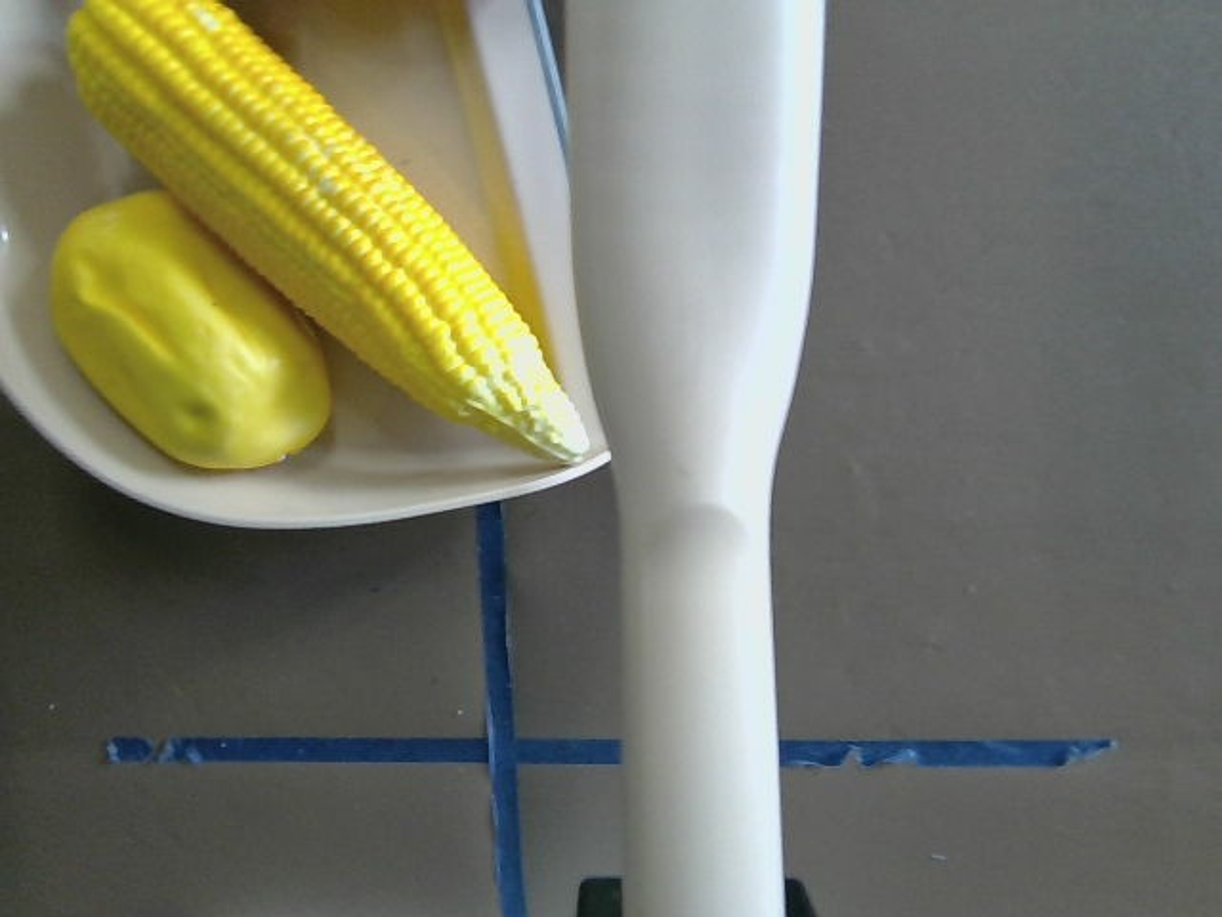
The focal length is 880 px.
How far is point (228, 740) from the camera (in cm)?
34.3
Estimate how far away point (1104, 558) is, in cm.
29.8
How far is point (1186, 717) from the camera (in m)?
0.303
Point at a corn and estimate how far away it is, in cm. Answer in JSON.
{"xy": [176, 77], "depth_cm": 24.0}
